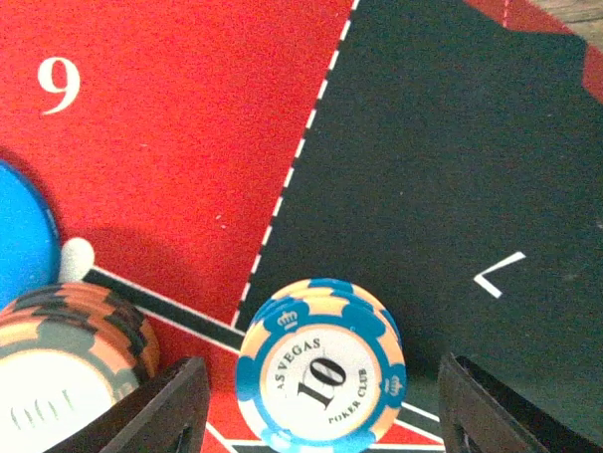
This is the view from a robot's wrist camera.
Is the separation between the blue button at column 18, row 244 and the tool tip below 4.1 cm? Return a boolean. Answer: False
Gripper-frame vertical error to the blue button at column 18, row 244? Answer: 3.2 cm up
